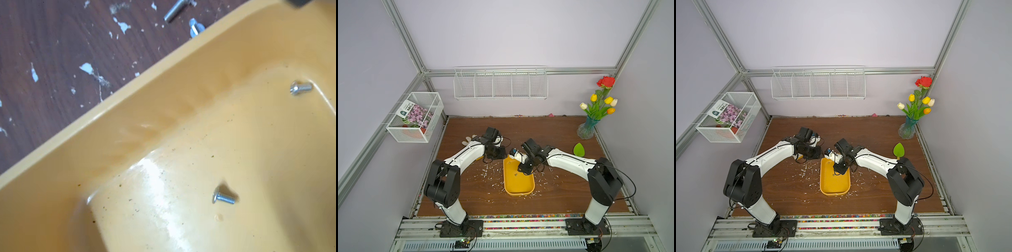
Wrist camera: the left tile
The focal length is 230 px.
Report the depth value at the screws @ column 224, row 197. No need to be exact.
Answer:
Around 0.16 metres.
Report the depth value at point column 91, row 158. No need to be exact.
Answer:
Around 0.16 metres.
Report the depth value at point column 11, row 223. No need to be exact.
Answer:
Around 0.16 metres.
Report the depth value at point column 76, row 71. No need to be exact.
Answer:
Around 0.21 metres.
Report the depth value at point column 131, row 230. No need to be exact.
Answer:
Around 0.18 metres.
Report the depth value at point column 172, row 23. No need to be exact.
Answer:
Around 0.19 metres.
